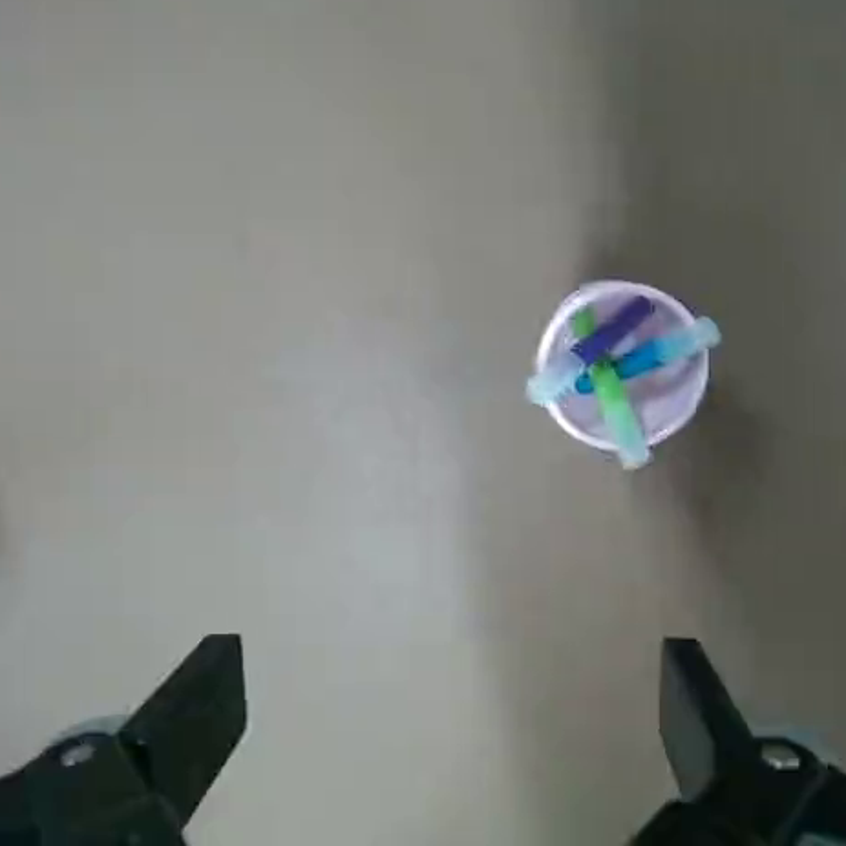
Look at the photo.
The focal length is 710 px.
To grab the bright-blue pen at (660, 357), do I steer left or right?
right
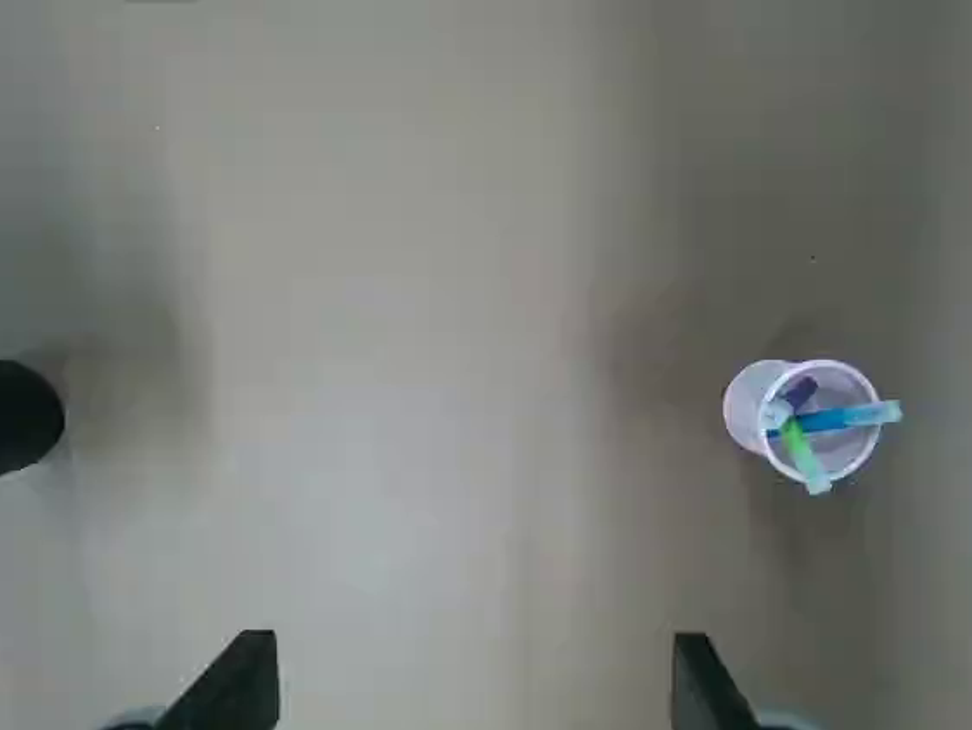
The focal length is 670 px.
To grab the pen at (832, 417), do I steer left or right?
right
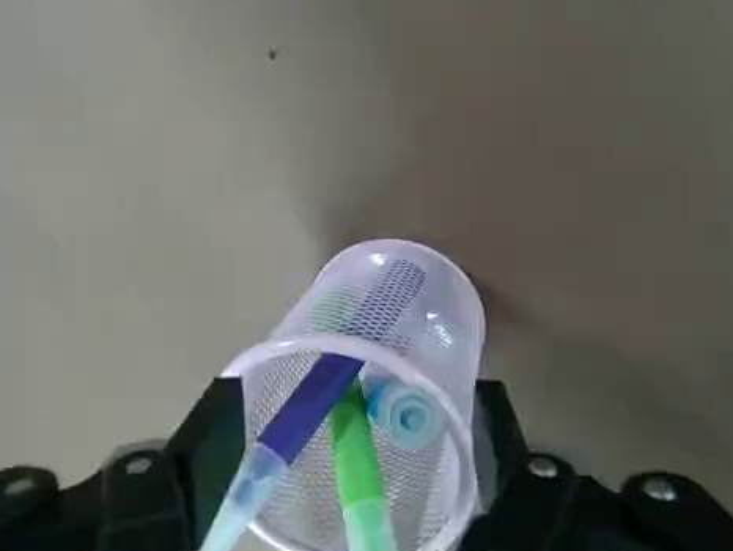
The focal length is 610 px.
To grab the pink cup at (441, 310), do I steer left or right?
right
